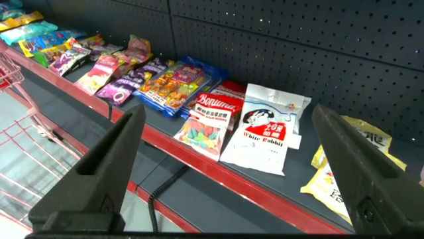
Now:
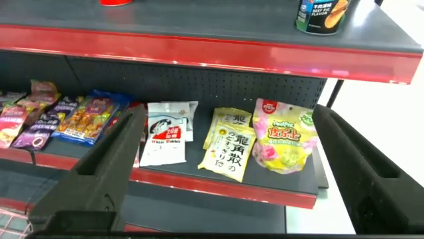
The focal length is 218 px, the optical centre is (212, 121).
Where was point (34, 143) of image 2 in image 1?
[115, 96]
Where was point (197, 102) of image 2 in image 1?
[309, 99]
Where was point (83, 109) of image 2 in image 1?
[171, 74]
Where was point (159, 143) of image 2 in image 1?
[253, 139]
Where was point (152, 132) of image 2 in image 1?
[245, 121]
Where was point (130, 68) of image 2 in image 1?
[237, 36]
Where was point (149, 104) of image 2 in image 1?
[249, 85]
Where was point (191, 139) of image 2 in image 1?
[296, 146]
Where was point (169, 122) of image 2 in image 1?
[271, 115]
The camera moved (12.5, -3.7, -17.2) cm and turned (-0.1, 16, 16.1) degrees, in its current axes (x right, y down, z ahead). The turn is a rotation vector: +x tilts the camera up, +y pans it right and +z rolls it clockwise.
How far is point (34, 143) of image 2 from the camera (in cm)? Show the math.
In image 1: (115, 96)
Lens distortion: small
Without the rotation = (115, 96) rotated by (0.1, -16, -16.1) degrees = (26, 134)
Shift in y = 134 - 143 = -9 px, too small to triangulate
Estimated depth: about 70.7 cm
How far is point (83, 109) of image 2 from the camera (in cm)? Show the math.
In image 1: (171, 74)
Lens distortion: small
Without the rotation = (171, 74) rotated by (0.1, -16, -16.1) degrees = (90, 92)
Shift in y = 92 - 109 = -17 px
Pixels from centre = 92 - 121 = -29 px
Depth = (focal length * move down - pixels from centre * move ahead) / shift = (218 * (-3.7) - (-29) * (-17.2)) / (-17) = (-806.6 - 498.8) / (-17) = -1305.4 / (-17) = 76.8 cm
